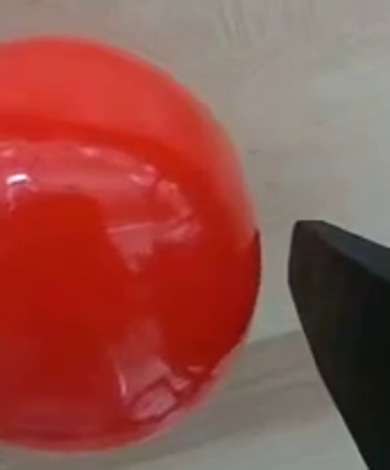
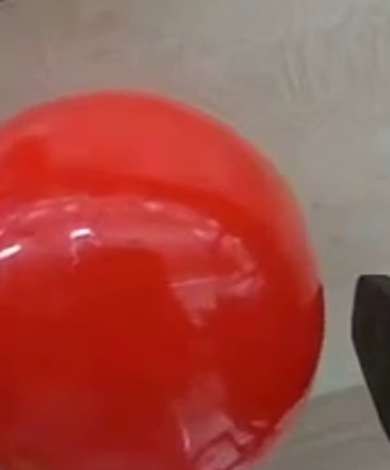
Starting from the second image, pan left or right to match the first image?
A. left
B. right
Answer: B
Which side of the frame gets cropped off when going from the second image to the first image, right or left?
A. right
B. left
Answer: B
